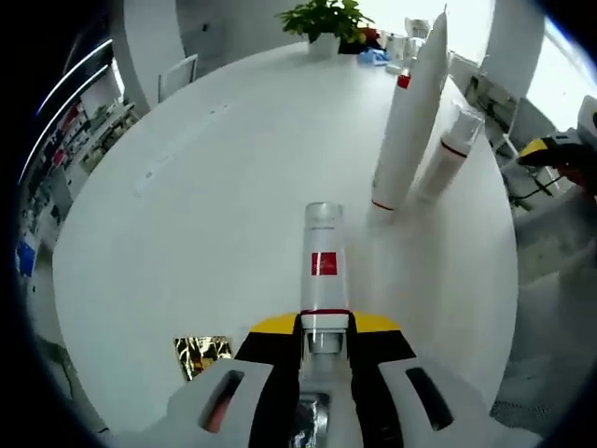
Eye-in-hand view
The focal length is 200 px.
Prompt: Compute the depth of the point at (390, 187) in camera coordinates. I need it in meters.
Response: The estimated depth of the point at (390, 187) from the camera is 0.140 meters.

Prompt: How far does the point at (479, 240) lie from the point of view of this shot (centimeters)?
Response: The point at (479, 240) is at a depth of 17.9 centimeters.

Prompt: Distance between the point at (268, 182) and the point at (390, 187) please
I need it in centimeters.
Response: The straight-line distance between the point at (268, 182) and the point at (390, 187) is 14.0 centimeters.

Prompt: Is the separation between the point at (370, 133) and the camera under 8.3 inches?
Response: No.

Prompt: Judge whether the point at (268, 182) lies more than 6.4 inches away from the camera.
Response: Yes.

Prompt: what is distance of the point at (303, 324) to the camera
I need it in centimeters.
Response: The point at (303, 324) appears at a camera distance of 10.3 centimeters.

